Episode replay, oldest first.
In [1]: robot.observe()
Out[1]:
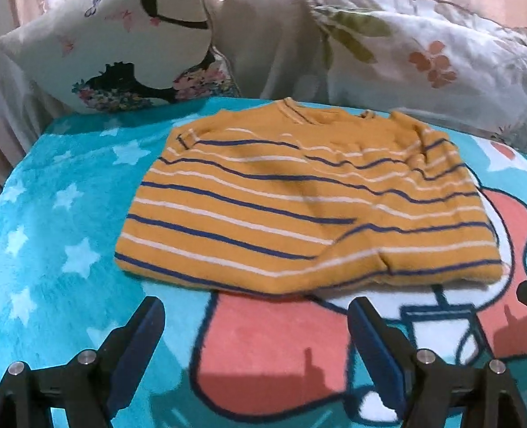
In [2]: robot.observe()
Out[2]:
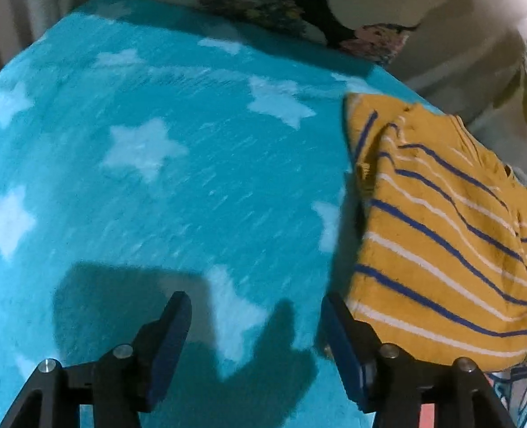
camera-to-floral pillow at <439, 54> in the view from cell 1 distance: 282 mm
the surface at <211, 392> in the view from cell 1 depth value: 190 mm
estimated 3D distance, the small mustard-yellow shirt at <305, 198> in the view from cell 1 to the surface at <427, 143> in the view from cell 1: 183 mm
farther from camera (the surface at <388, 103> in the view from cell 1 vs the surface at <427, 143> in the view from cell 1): The surface at <388, 103> in the view from cell 1
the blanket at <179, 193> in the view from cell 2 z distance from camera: 162 mm
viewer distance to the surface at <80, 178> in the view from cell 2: 147 mm
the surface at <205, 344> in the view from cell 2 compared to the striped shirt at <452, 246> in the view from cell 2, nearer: The surface at <205, 344> in the view from cell 2
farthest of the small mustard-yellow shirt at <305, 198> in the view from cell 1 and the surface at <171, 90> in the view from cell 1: The surface at <171, 90> in the view from cell 1
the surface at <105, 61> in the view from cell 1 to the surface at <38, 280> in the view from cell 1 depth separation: 46 mm
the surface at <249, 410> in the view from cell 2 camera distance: 125 mm
